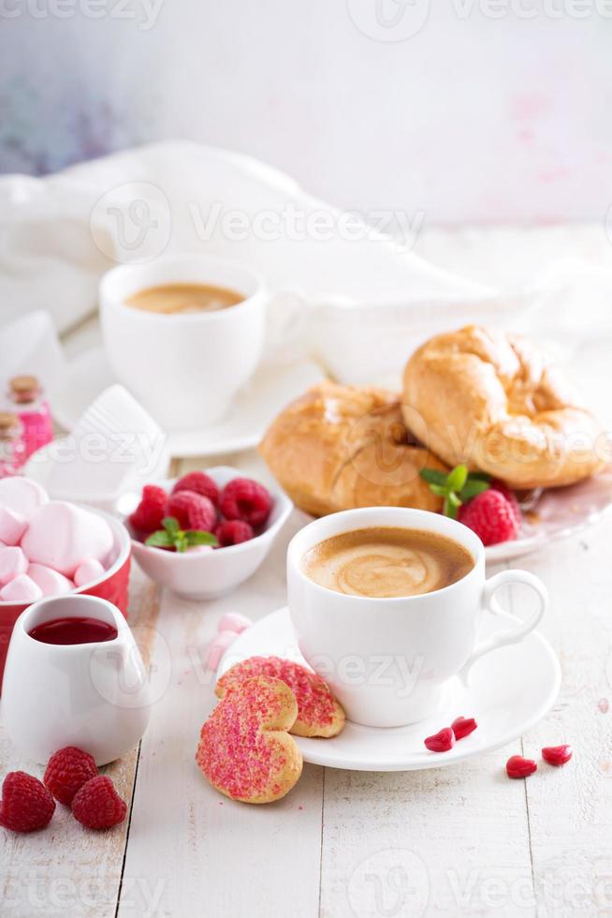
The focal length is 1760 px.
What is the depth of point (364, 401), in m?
0.896
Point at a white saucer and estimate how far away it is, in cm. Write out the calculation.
Location: (400, 747)
Edge pixels: (218, 674), (549, 705)
Apparent size = √((549 - 218)² + (705 - 674)²) = 332 px
Actual size ≈ 13.4 cm
Distance = focal length · actual size / apparent size = 1760 · 13.4 / 332 = 71.0 cm
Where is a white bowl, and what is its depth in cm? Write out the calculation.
Location: (219, 559)
Edge pixels: (159, 584), (292, 505)
Apparent size = √((292 - 159)² + (584 - 505)²) = 155 px
Actual size ≈ 7.2 cm
Distance = focal length · actual size / apparent size = 1760 · 7.2 / 155 = 81.8 cm
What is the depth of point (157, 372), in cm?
98.1
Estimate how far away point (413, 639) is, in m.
0.683
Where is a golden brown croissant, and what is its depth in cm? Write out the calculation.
Location: (499, 409)
Edge pixels: (411, 359), (602, 466)
Apparent size = √((602 - 411)² + (466 - 359)²) = 219 px
Actual size ≈ 10.7 cm
Distance = focal length · actual size / apparent size = 1760 · 10.7 / 219 = 86.0 cm
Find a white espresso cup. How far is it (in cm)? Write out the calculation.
Location: (400, 629)
Edge pixels: (295, 629), (542, 614)
Apparent size = √((542 - 295)² + (629 - 614)²) = 247 px
Actual size ≈ 9.7 cm
Distance = focal length · actual size / apparent size = 1760 · 9.7 / 247 = 69.1 cm
